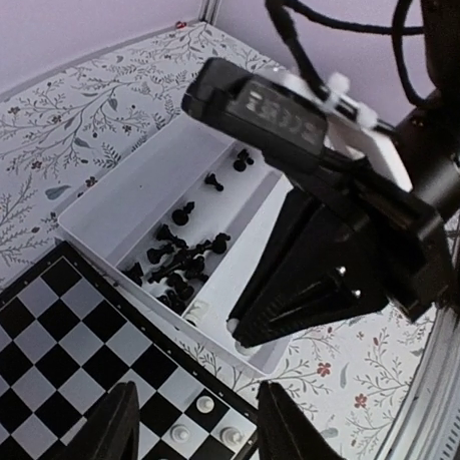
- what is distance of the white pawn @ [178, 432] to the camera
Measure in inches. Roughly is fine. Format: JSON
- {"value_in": 10}
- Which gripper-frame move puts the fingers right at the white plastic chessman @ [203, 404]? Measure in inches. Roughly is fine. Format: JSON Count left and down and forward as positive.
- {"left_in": 0, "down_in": 7, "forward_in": 5}
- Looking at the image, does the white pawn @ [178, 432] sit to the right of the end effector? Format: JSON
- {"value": false}
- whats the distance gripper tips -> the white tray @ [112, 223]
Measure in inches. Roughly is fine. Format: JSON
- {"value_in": 12}
